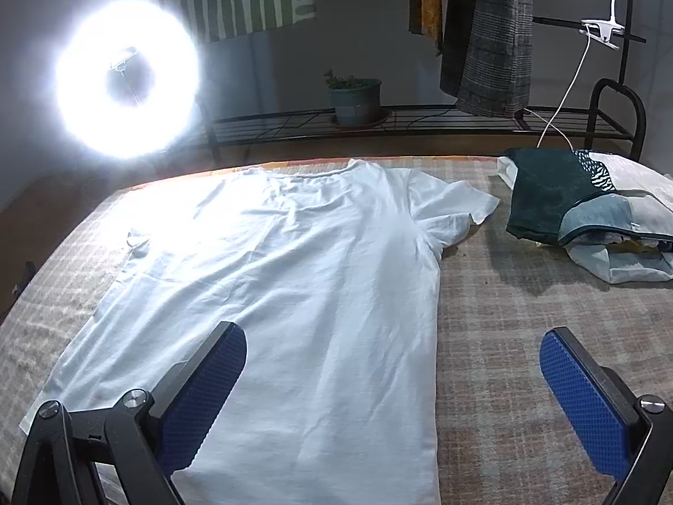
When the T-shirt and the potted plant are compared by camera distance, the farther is the potted plant.
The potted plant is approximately 13.5cm in width.
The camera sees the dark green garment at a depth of 41.1cm.
